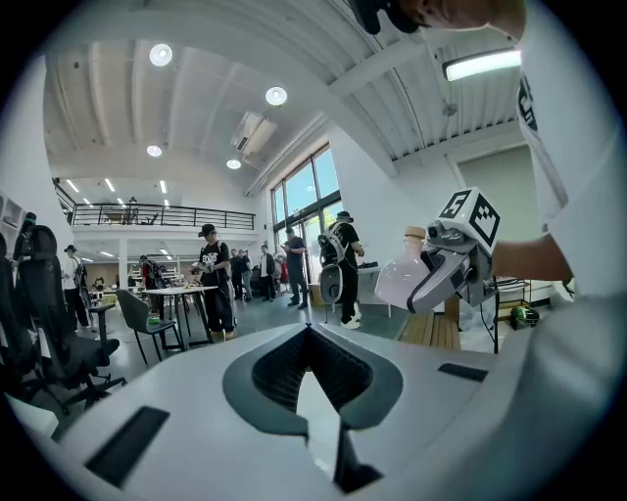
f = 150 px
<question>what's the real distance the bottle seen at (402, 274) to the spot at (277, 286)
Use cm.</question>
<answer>490 cm.</answer>
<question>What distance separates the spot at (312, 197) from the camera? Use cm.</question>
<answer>442 cm.</answer>
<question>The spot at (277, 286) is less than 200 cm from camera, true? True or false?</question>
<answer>False.</answer>
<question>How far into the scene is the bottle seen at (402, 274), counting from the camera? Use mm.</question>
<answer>170 mm.</answer>
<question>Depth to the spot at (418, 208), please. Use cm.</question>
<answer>215 cm.</answer>
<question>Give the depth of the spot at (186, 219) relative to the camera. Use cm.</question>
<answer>452 cm.</answer>
